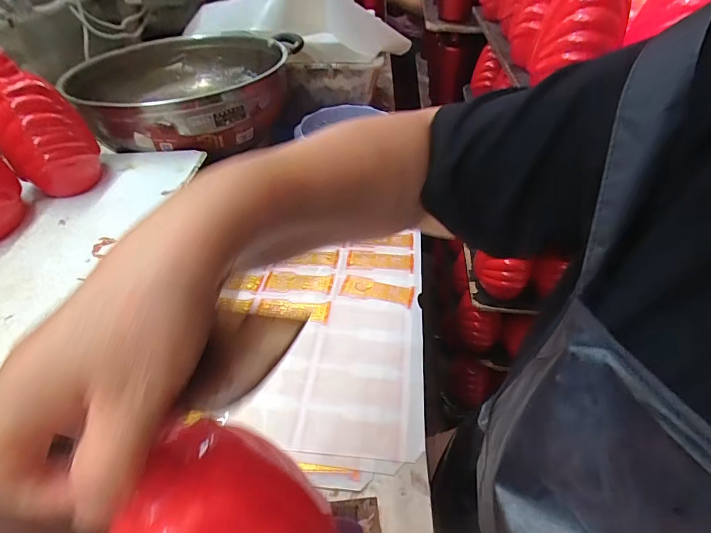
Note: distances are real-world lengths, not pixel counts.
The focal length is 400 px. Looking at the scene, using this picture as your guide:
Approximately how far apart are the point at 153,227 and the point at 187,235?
12 mm

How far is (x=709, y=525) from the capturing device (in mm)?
149

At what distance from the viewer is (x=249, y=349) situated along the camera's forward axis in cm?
17.6

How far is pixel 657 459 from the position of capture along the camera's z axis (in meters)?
0.165

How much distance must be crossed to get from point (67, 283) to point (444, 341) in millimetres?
987

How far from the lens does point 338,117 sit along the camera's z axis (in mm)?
705

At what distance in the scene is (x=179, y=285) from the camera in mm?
156

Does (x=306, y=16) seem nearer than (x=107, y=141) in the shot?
No

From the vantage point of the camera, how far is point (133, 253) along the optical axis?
151 millimetres

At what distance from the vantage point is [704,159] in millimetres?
172

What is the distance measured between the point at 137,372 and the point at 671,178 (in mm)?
240

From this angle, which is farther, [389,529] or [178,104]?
[178,104]

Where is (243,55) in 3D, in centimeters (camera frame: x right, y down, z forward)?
(-20.8, -39.1, 73.6)

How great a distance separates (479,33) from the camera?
120.9cm

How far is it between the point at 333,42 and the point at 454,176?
0.627 meters

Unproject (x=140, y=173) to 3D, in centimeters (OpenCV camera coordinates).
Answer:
(-27.5, -11.9, 50.8)

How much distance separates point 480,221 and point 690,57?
0.136 meters

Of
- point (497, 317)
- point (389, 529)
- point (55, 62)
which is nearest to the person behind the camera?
point (389, 529)

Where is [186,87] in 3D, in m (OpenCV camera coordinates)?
(-0.302, -0.319, 0.706)

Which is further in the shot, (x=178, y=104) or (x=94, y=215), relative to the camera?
(x=178, y=104)

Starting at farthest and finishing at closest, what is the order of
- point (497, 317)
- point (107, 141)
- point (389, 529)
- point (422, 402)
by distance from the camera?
point (497, 317), point (107, 141), point (422, 402), point (389, 529)

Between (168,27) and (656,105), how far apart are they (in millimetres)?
1389

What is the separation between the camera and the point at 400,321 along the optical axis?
489mm
